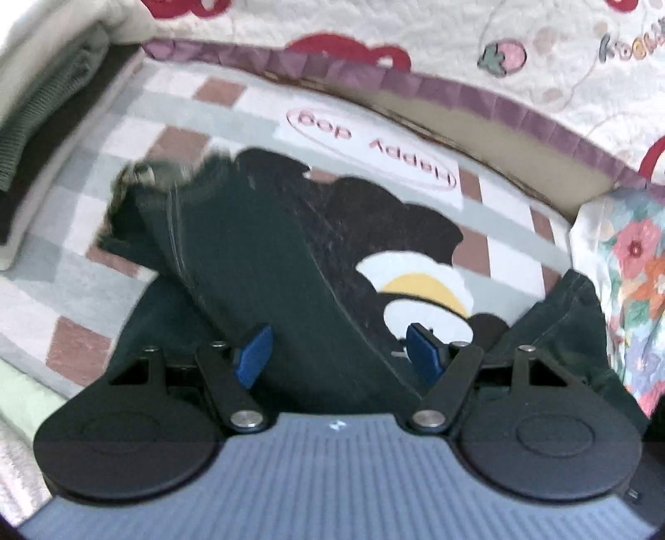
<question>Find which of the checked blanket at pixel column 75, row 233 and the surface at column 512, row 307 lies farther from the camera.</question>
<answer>surface at column 512, row 307</answer>
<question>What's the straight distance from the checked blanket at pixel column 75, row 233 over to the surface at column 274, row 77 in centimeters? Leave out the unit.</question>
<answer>37.7</answer>
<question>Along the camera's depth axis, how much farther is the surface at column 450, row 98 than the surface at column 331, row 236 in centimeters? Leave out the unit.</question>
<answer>8.4</answer>
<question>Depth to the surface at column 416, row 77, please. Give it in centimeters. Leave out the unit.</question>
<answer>41.1</answer>
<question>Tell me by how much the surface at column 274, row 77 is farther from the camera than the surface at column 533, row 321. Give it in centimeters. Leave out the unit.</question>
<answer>6.9</answer>
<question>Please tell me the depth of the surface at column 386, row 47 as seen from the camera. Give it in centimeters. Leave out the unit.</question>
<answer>38.1</answer>
